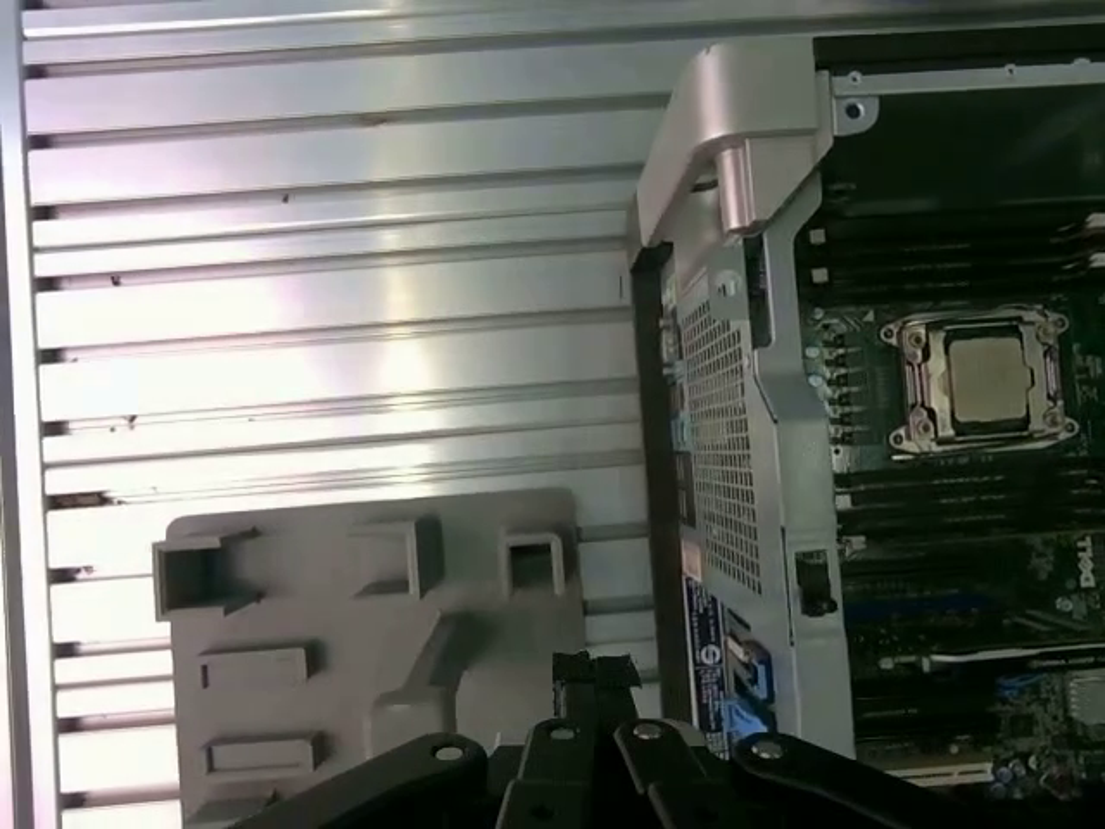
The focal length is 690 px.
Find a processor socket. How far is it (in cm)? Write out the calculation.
Position in the image: (979, 370)
Endpoints: (906, 386), (1059, 374)
Apparent span = √((1059 - 906)² + (386 - 374)²) = 153 px
Real span ≈ 8.3 cm
Distance from the camera = focal length · real span / apparent span = 690 · 8.3 / 153 = 37.4 cm
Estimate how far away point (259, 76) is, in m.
0.374
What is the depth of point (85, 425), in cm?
36.8
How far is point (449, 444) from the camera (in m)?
0.369
